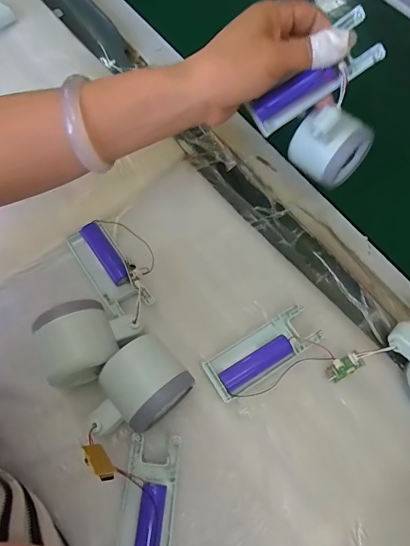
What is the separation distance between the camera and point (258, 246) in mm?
395

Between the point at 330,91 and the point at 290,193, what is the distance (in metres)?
0.118

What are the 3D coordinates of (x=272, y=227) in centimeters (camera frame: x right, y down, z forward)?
(6.8, -4.6, 40.2)

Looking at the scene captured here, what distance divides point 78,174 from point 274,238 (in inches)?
7.65

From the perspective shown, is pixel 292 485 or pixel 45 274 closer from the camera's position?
pixel 292 485

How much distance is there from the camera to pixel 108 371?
11.69 inches

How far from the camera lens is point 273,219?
40.6cm

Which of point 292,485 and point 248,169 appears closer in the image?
point 292,485

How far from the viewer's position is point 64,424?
1.047 ft

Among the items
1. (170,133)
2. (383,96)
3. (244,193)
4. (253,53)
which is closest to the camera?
(253,53)

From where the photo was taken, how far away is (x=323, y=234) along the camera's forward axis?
39.8cm

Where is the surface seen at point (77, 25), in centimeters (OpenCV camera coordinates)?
(-16.6, -32.3, 51.2)

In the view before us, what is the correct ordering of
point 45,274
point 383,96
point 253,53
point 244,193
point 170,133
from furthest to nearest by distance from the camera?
point 383,96 > point 244,193 > point 45,274 > point 170,133 > point 253,53

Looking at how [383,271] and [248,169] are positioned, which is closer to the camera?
[383,271]

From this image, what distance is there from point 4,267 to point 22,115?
0.147m

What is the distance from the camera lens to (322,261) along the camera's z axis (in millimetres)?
384

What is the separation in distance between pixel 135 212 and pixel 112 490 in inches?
9.75

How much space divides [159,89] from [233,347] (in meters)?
0.214

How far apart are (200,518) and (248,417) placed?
0.263 ft

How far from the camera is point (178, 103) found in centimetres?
28.1

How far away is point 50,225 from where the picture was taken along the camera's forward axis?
1.272 feet

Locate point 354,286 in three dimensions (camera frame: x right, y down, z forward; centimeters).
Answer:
(14.1, 1.2, 37.6)

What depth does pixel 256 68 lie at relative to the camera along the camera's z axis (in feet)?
0.905
